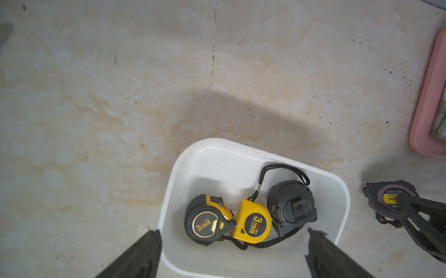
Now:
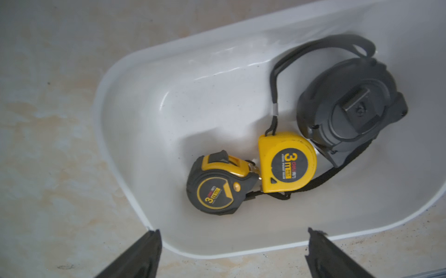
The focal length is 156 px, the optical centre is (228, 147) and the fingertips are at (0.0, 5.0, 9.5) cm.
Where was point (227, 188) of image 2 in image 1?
[215, 224]
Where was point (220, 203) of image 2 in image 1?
[204, 233]
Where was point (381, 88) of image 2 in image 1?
[309, 202]
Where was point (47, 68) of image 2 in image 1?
[142, 95]
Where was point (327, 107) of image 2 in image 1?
[285, 200]
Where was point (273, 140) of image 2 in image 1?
[252, 204]
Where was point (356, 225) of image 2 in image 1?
out of view
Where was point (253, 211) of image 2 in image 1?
[219, 250]
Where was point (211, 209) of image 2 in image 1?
[195, 235]
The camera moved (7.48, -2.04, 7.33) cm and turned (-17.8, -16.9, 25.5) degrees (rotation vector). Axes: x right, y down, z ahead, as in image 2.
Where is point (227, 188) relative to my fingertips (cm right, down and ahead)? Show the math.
Match in image 1: (215, 224)
Lens distortion: small
With the camera's turn undone = (215, 224) rotated by (17.8, 16.9, -25.5) degrees = (282, 162)
Disparity in x = 282 - 227 = 55 px
Pixels from centre = 282 - 228 = 54 px
Depth = (focal length × move right - pixels from centre × move ahead) / disparity = (156 × 7.48 - 54 × 7.33) / 55 = (1166.88 - 395.82) / 55 = 771.06 / 55 = 14.0 cm
Right of the camera ≈ 0.0 cm
Down from the camera ≈ 3.5 cm
From the fingertips = (right, down, depth) - fingertips = (0.0, 3.5, 14.0) - (0.0, 5.0, 9.5) = (0.0, -1.5, 4.5) cm
Between the fingers? no
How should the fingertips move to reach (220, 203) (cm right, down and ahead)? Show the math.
Match in image 1: (204, 233)
Lens distortion: small
With the camera's turn undone = (204, 233) rotated by (17.8, 16.9, -25.5) degrees = (275, 172)
Disparity in x = 275 - 220 = 55 px
Pixels from centre = 275 - 228 = 47 px
Depth = (focal length × move right - pixels from centre × move ahead) / disparity = (156 × 7.48 - 47 × 7.33) / 55 = (1166.88 - 344.51) / 55 = 822.37 / 55 = 15.0 cm
Right of the camera ≈ -0.8 cm
Down from the camera ≈ 5.0 cm
From the fingertips = (right, down, depth) - fingertips = (-0.8, 5.0, 15.0) - (0.0, 5.0, 9.5) = (-0.8, 0.0, 5.5) cm
Between the fingers? no
